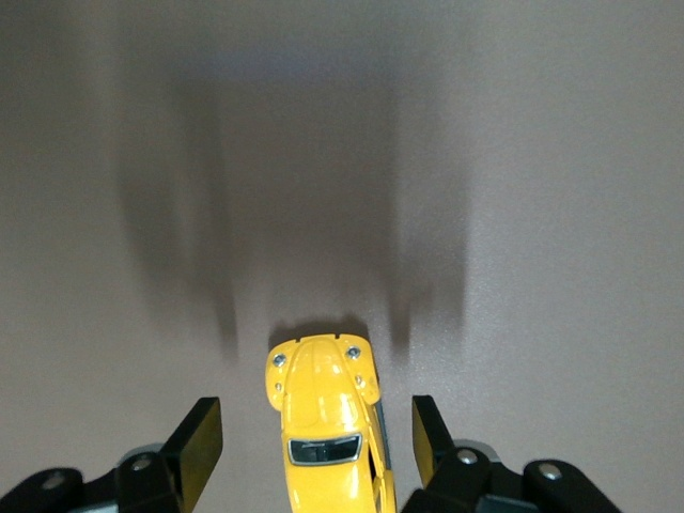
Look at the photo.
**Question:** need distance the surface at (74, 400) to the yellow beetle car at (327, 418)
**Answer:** roughly 136 mm

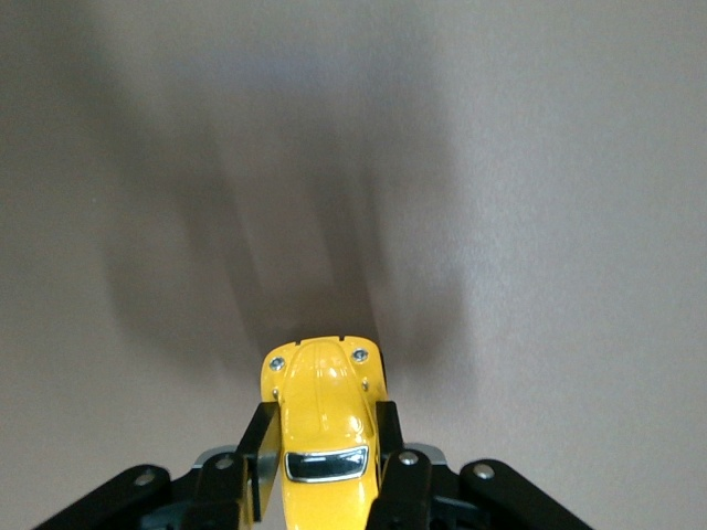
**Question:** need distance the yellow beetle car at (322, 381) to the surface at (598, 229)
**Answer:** roughly 112 mm

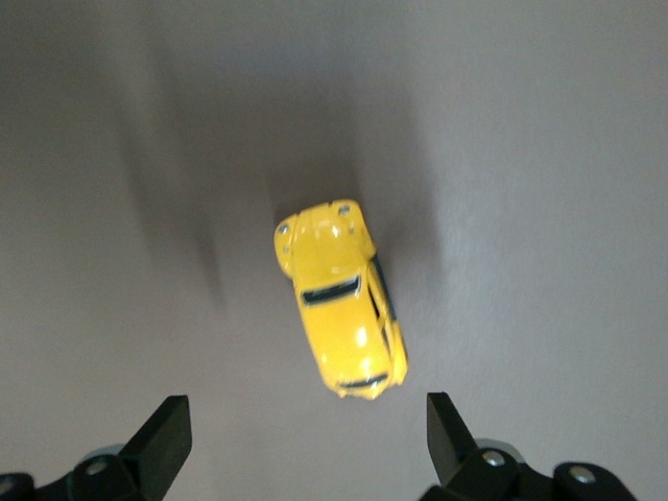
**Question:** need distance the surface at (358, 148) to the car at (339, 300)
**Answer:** roughly 76 mm

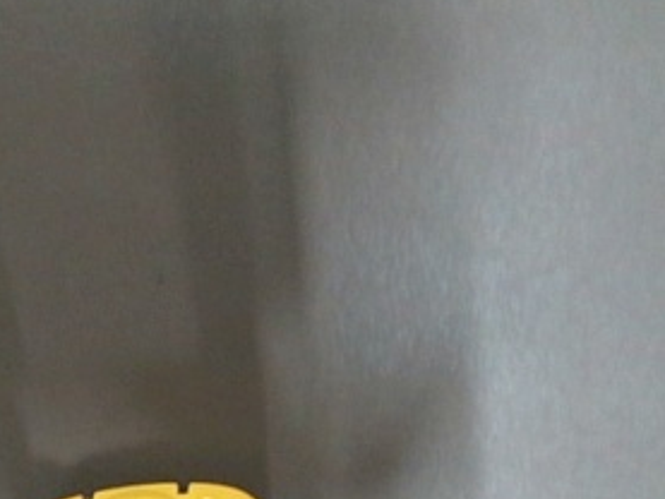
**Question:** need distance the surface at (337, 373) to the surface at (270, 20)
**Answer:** roughly 63 mm

